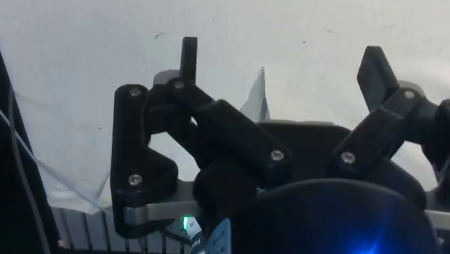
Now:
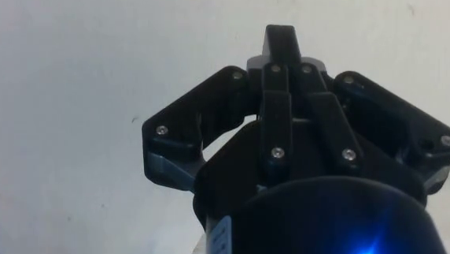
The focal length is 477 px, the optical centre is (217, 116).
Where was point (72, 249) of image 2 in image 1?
[103, 155]
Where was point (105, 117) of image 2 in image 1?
[130, 32]
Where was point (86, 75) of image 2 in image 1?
out of view
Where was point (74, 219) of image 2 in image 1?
[103, 128]
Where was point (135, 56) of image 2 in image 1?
out of view
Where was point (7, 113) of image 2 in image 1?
[39, 27]
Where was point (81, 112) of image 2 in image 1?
[107, 27]
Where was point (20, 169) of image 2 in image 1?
[52, 80]
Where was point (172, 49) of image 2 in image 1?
out of view
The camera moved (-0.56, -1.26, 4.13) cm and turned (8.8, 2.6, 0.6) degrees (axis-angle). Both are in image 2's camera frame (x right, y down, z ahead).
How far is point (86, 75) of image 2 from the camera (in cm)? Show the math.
In image 1: out of view, so can't triangulate
Depth by eye ~ 57.1 cm
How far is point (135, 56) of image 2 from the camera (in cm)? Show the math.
In image 1: out of view, so can't triangulate
Depth by eye ~ 55.6 cm
